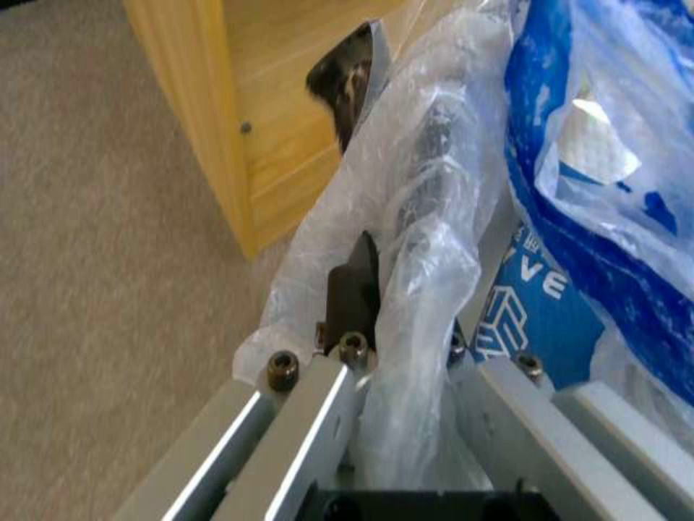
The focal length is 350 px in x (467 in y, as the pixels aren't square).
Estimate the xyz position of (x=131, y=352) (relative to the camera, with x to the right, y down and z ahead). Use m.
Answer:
(-0.241, 0.075, 0.397)

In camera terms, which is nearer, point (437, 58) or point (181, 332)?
point (437, 58)

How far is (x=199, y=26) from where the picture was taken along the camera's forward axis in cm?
29.4

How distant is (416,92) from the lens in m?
0.12

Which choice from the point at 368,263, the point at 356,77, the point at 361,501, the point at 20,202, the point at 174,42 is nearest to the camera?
the point at 361,501

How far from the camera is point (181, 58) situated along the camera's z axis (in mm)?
382

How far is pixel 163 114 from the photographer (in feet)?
1.69

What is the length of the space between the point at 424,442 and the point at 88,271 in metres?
0.47

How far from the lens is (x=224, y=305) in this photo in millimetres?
431

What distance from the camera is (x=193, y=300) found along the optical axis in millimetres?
427

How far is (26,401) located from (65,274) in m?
0.11

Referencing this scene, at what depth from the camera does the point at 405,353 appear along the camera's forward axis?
9.5 cm

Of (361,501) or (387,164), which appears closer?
(361,501)

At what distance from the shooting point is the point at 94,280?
42.1 cm

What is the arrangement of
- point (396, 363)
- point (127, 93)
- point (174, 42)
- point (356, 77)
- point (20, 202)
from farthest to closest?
point (127, 93) > point (20, 202) > point (174, 42) > point (356, 77) > point (396, 363)

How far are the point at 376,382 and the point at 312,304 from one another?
5.1 centimetres

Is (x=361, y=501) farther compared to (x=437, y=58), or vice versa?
(x=437, y=58)

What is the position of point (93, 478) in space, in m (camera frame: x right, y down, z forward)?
(-0.251, 0.161, 0.350)

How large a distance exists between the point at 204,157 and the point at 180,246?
91 mm

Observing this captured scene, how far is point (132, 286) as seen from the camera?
42.4 cm

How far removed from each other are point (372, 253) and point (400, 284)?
0.079 ft

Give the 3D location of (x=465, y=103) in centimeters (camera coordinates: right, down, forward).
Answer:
(4.0, -3.9, 11.5)

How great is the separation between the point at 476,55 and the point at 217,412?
0.379ft
